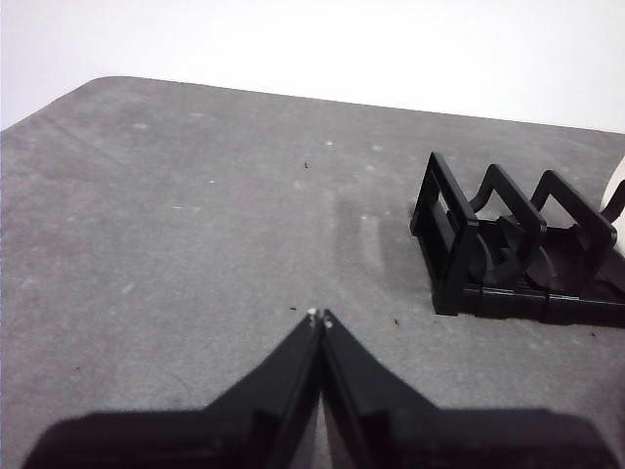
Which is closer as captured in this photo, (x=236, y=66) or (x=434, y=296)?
(x=434, y=296)

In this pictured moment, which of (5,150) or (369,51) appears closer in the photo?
(5,150)

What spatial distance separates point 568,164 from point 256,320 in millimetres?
519

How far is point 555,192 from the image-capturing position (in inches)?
14.44

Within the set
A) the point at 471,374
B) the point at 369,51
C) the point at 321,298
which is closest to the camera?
the point at 471,374

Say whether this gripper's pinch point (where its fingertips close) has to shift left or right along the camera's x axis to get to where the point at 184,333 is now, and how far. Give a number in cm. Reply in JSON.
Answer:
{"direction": "left", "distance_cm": 8.4}

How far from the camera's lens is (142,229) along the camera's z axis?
36.3 cm

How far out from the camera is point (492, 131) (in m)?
0.69

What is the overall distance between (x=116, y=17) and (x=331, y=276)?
1.941 ft

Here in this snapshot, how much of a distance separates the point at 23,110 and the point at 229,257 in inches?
24.39

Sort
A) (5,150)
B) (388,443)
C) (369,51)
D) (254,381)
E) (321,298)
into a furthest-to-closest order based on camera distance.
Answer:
(369,51)
(5,150)
(321,298)
(254,381)
(388,443)

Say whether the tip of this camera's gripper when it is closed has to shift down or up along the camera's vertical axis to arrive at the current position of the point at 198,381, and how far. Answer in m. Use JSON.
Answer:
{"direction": "down", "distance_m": 0.054}

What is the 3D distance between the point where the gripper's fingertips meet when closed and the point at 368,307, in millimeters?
188

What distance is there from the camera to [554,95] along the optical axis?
0.74m

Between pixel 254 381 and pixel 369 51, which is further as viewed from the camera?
pixel 369 51

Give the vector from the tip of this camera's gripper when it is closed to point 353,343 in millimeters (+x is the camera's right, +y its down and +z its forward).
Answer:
(8, -1, -27)

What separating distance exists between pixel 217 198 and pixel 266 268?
0.378ft

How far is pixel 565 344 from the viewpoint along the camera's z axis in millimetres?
309

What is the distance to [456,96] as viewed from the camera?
29.31 inches

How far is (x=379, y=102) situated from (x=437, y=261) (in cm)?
47.7

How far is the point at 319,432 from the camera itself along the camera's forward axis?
23.2 centimetres

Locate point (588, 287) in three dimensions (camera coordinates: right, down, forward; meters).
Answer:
(0.206, 0.040, 0.343)

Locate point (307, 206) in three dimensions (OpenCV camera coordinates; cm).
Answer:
(-1.2, -2.8, 42.7)

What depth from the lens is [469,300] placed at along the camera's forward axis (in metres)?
0.32

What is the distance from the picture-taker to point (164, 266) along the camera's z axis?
0.33 m

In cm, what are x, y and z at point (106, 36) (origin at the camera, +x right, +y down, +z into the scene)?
(-33.1, -30.9, 69.3)

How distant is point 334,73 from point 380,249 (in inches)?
17.52
